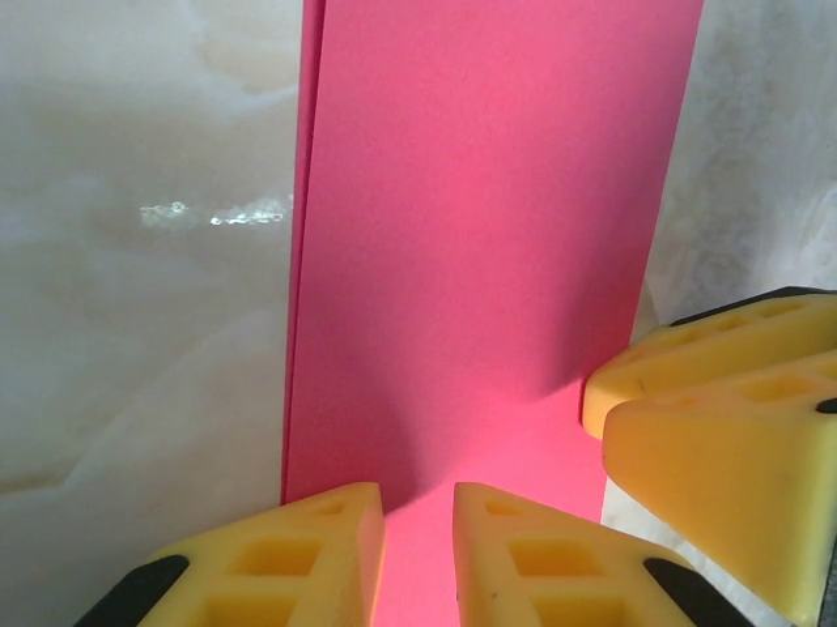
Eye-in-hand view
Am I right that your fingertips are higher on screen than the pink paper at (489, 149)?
no
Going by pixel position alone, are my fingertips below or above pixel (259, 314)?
below
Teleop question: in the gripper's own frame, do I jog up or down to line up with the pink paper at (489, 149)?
up
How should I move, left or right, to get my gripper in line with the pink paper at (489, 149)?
right
